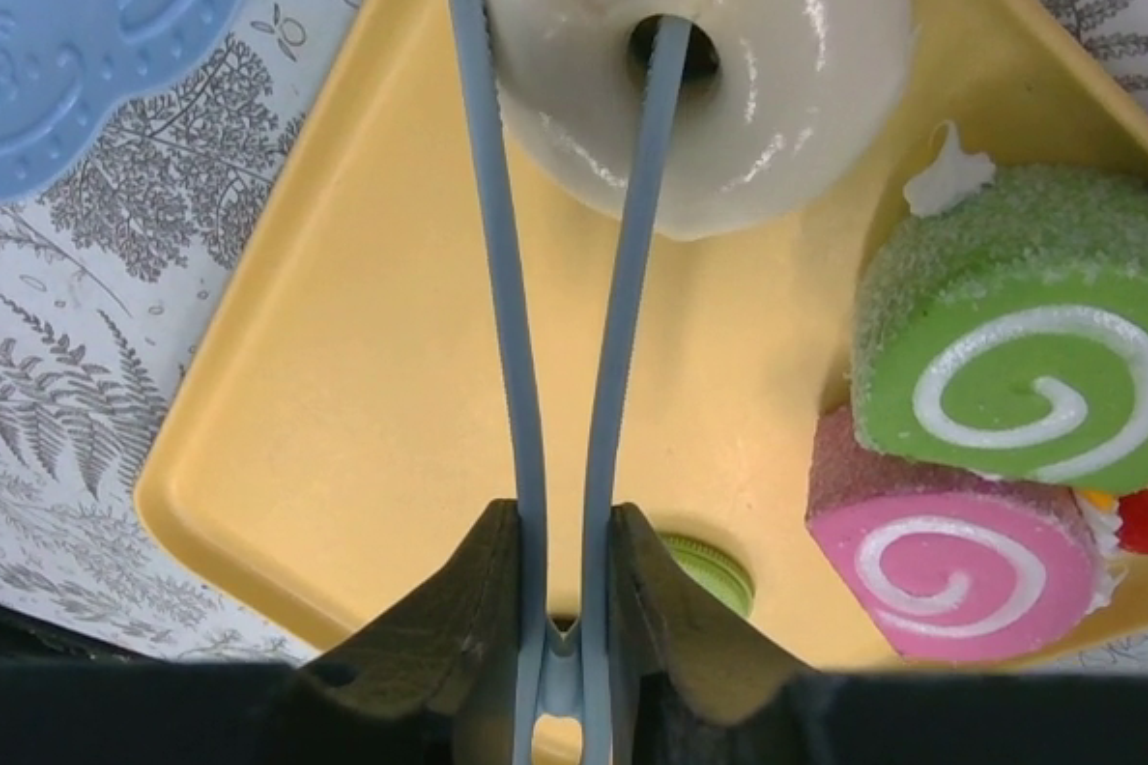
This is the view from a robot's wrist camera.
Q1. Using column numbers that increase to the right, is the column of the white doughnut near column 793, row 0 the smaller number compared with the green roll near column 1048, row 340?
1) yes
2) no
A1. 1

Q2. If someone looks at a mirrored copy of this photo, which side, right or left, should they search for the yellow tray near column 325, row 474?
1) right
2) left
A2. 1

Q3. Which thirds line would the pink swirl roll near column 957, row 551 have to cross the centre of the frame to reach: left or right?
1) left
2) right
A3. 1

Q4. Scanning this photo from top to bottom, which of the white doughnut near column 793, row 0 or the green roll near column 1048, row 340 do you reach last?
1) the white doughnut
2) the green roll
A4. 2

